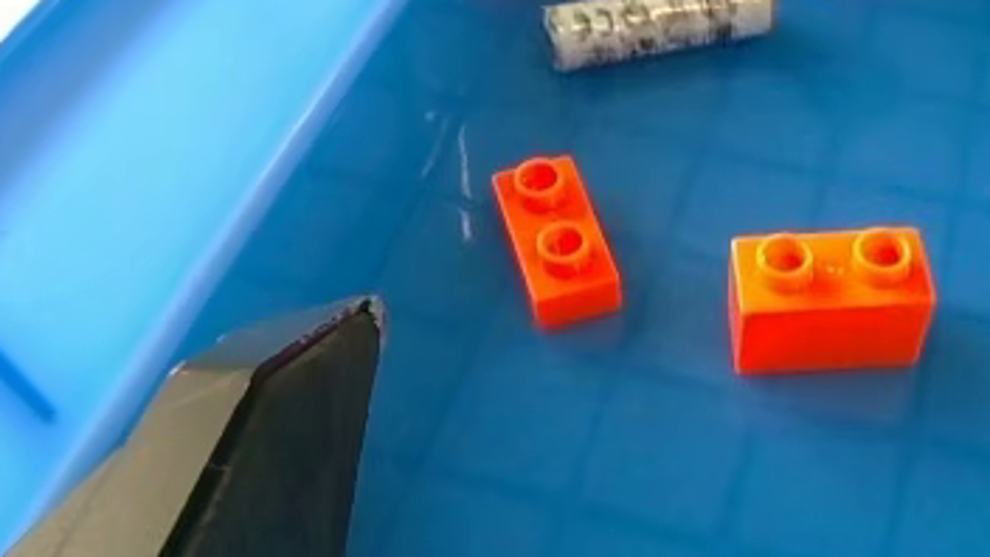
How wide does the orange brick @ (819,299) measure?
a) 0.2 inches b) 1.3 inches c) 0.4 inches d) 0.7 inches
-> b)
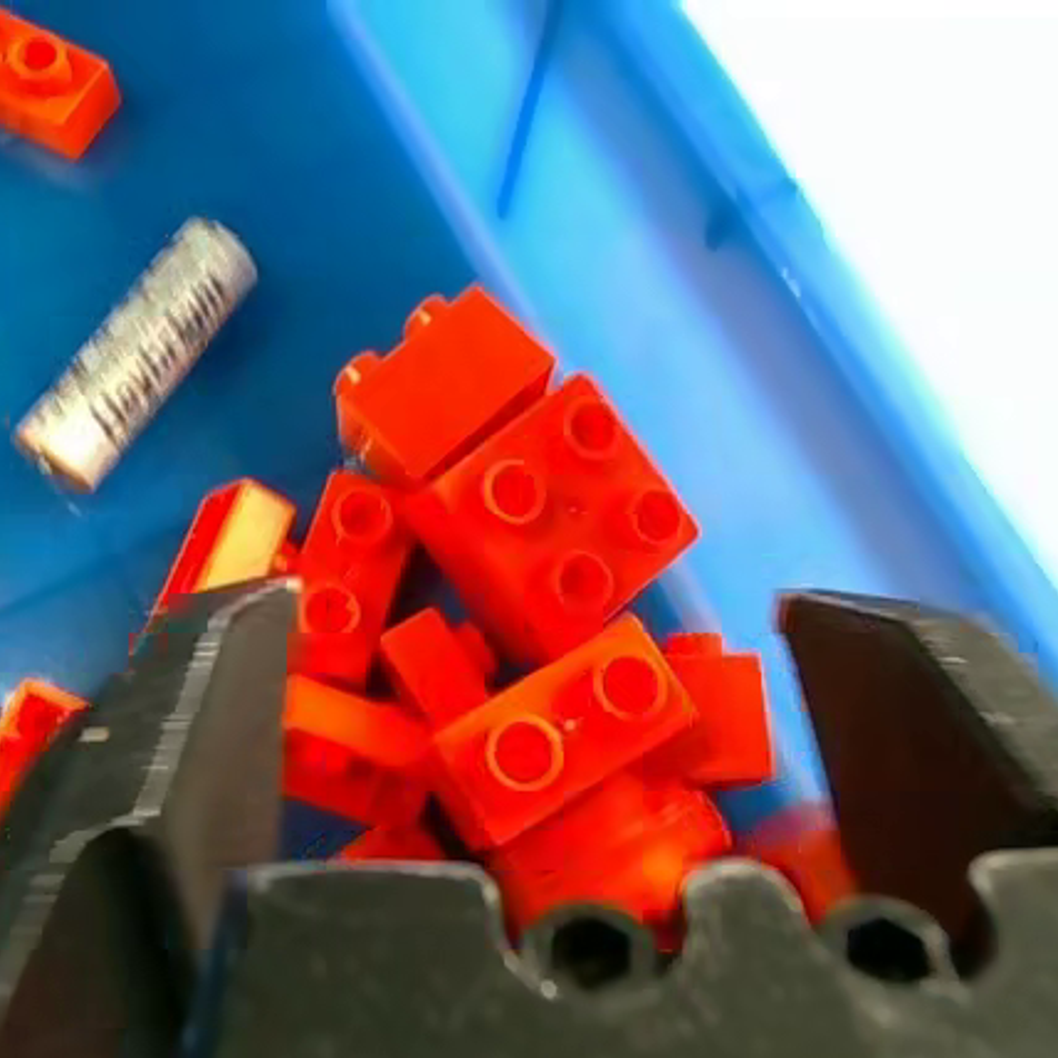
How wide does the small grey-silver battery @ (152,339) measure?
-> 0.6 inches
